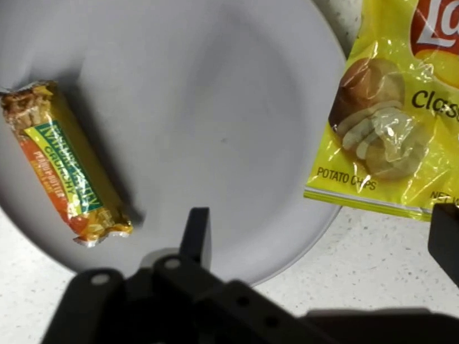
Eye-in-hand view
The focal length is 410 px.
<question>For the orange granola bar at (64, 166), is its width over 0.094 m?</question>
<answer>no</answer>
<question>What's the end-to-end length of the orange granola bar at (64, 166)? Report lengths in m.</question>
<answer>0.117 m</answer>
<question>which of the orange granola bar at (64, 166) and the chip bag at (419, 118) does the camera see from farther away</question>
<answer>the orange granola bar</answer>
